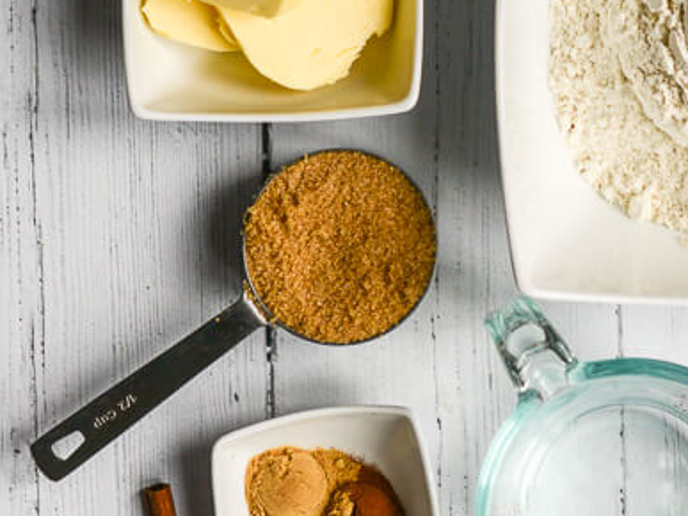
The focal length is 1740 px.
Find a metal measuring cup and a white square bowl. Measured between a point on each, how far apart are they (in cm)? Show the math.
Metal measuring cup: pixel (173, 365), depth ≈ 66.0 cm
White square bowl: pixel (649, 251), depth ≈ 65.0 cm
Offset across the image ≈ 18.5 cm
Depth offset = 66.0 − 65.0 = 1.0 cm
Straight-line distance = √(offset across the image² + depth offset²) = √(18.5² + 1.0²) = 18.5 cm
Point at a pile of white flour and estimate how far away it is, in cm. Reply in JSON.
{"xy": [649, 88], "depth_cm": 63.3}
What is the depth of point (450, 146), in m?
0.680
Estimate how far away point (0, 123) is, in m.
0.681
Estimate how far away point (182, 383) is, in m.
0.661
